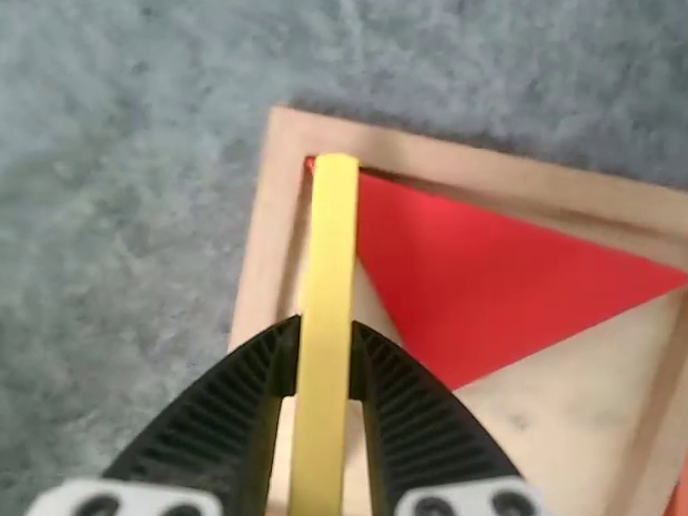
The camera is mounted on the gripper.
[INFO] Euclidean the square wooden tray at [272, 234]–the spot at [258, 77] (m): 0.041
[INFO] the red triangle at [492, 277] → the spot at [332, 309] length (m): 0.043
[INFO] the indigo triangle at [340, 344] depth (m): Not in frame
